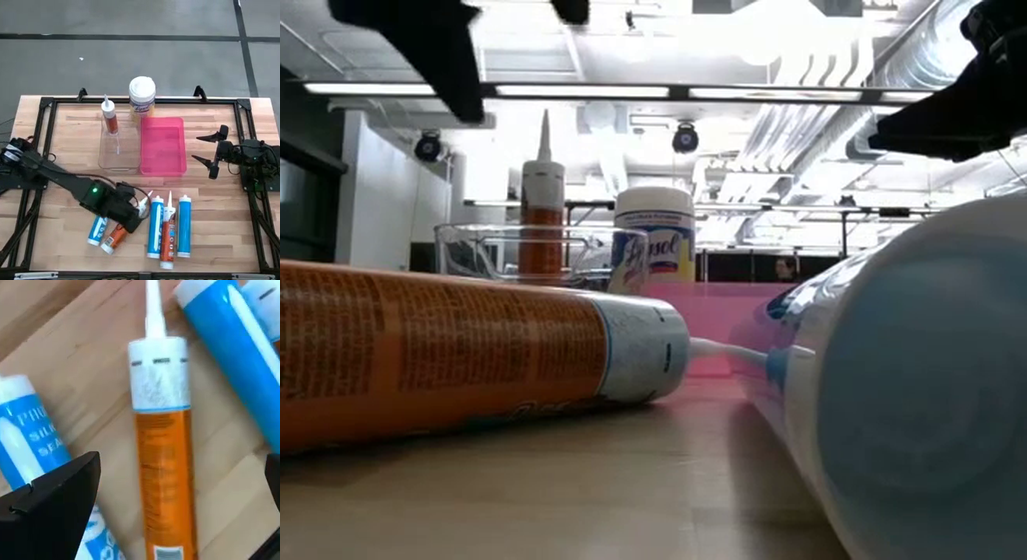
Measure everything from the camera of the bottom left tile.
Query: Specify the displacement of the fingertips to the long blue cartridge seen at column 253, row 365, resolved along the gripper's left-right, up-down and forward-back axes. In centimeters, please. Just the number. Positive means right and down and forward.
Result: +6.5, -2.7, +12.5
Query: Along the approach direction, how far must the gripper still advance to reach the orange cartridge seen at column 163, row 455, in centimeters? Just the number.
Result: 8.9
Query: How much lateral travel brings the tool tip in line with the orange cartridge seen at column 163, row 455, in centimeters? Just the number. Positive means right.
Result: -1.2
Query: gap between jaw tips and the short blue tube seen at column 32, row 436, in centimeters? Just the number.
Result: 13.4
